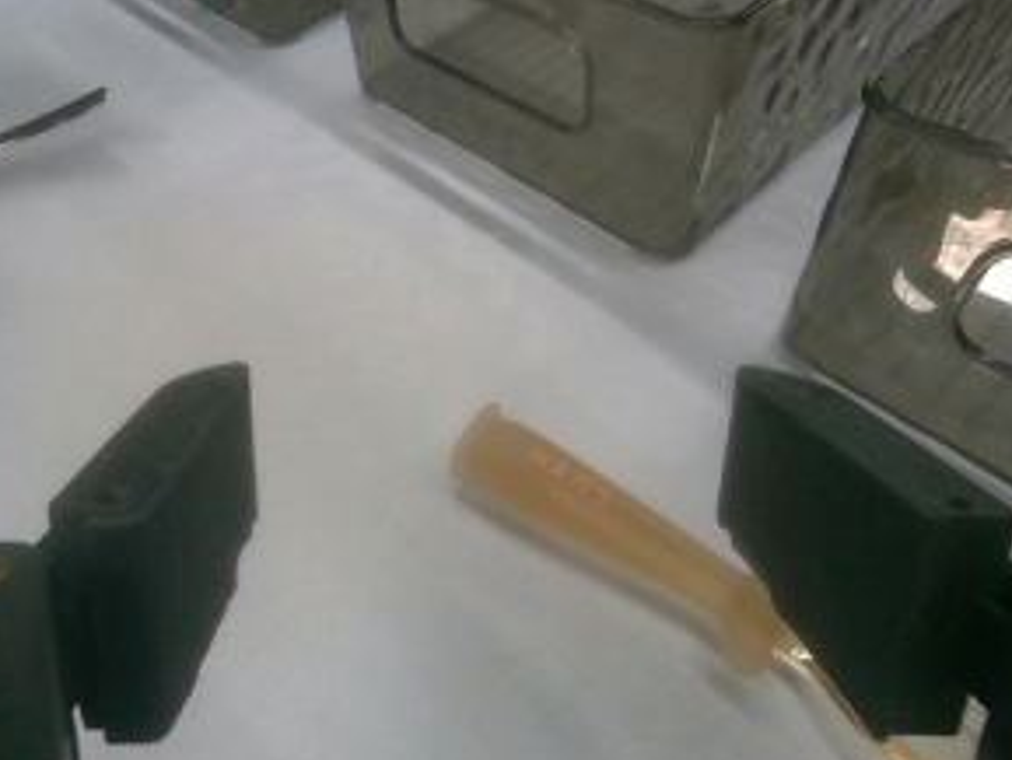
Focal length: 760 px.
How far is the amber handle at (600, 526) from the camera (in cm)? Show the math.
Actual size: about 7.8 cm
Edges: (465, 436), (777, 643)
Size in pixels = sqrt((777 - 465)^2 + (643 - 436)^2) = 374 px
Distance = focal length * actual size / size in pixels = 760 * 7.8 / 374 = 15.9 cm
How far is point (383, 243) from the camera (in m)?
0.248
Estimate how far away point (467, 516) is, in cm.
18.6
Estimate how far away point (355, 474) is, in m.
0.196
